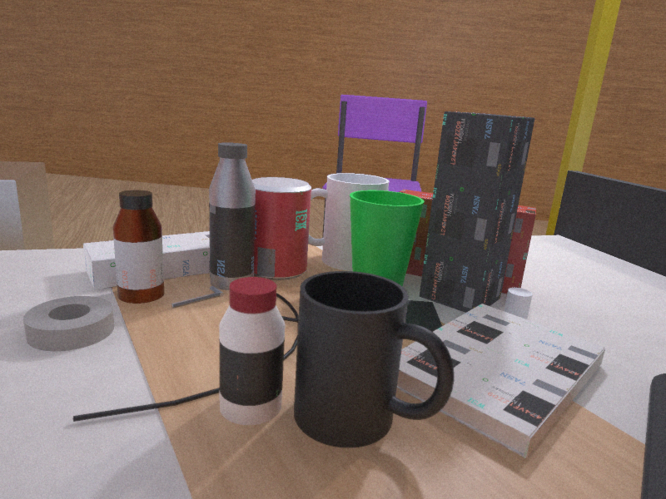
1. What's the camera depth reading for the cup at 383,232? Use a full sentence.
The camera sees the cup at 383,232 at a depth of 20 in.
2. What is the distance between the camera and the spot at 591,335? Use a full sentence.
The distance between the lens and the spot at 591,335 is 19 in.
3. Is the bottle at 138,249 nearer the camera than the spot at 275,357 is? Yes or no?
no
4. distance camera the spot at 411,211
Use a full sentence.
The distance between the lens and the spot at 411,211 is 20 in.
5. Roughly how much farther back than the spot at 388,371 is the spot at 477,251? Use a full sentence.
The depth gap between the spot at 388,371 and the farther spot at 477,251 is 8 in.
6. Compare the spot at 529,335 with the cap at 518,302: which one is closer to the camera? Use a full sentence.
When the spot at 529,335 and the cap at 518,302 are compared by distance to the camera, the closer is the spot at 529,335.
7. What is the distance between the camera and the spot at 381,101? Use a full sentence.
Along the camera's viewing axis, the spot at 381,101 is 91 in out.
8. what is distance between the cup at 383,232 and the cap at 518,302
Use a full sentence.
The actual distance between the cup at 383,232 and the cap at 518,302 is close to 6 in.
